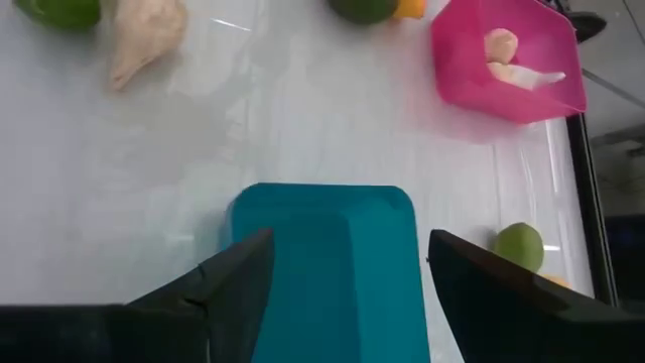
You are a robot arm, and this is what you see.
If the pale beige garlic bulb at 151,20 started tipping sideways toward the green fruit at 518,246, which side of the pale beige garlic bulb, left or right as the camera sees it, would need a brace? right
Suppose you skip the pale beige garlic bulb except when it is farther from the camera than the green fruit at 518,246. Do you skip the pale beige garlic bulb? yes
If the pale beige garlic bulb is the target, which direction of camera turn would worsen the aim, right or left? right
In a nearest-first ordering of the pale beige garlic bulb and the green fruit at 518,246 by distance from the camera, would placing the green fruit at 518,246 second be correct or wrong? correct
